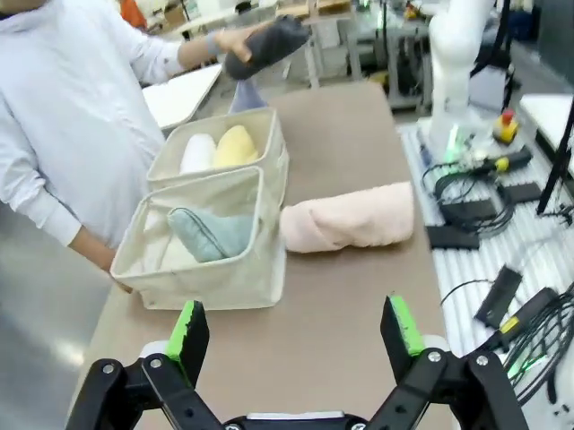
If a box is put right beside the sage-green cone at (x=211, y=232) on its right-hand side in the picture, is it horizontally closer to the pale pink roll at (x=351, y=217) than the sage-green cone at (x=211, y=232) is?
Answer:
yes
If this image had been mistakenly mirrored left-to-right, on which side of the pale pink roll at (x=351, y=217) would the sage-green cone at (x=211, y=232) appear, left or right?
Answer:
right
